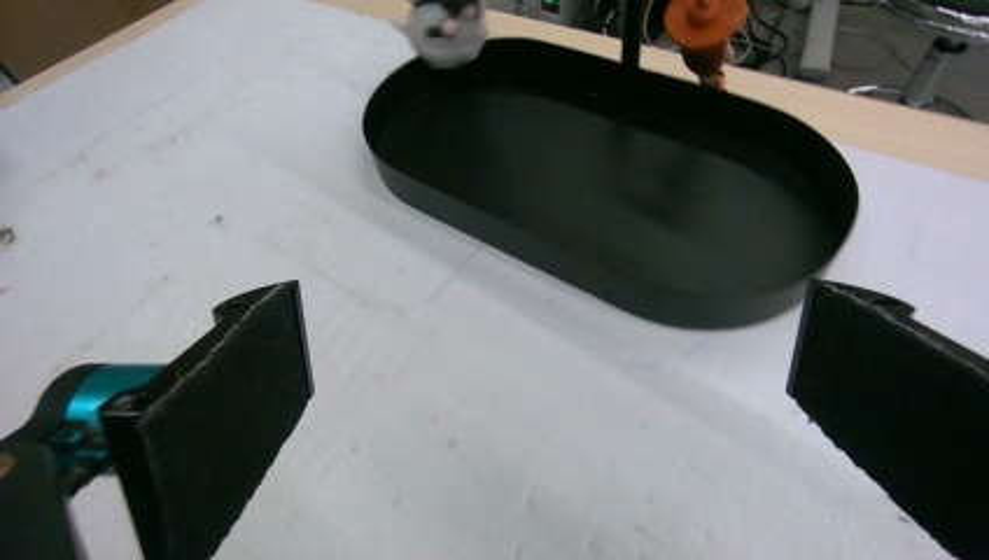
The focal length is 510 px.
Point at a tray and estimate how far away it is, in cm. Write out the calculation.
Location: (607, 164)
Endpoints: (406, 64), (819, 270)
Apparent size = √((819 − 406)² + (270 − 64)²) = 462 px
Physical size ≈ 29.4 cm
Depth = focal length × physical size / apparent size = 510 × 29.4 / 462 = 32.5 cm
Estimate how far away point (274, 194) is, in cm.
33.5
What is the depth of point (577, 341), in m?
0.250
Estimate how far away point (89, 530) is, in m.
0.220
